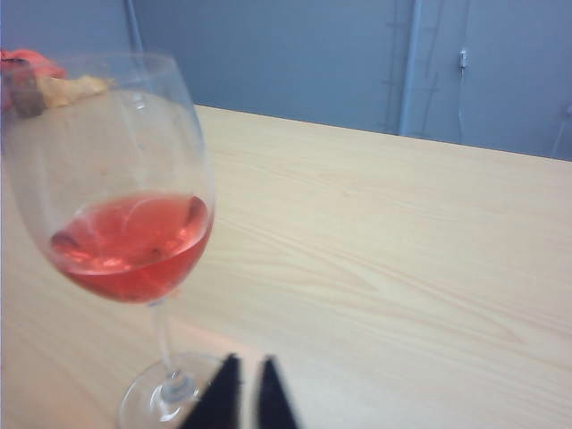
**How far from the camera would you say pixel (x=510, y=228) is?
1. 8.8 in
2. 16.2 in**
2

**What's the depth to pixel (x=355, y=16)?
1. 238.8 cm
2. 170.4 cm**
2

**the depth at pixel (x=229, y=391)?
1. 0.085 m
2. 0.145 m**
1

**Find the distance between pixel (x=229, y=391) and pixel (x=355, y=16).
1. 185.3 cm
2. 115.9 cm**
1

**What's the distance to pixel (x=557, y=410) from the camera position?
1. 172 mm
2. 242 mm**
2

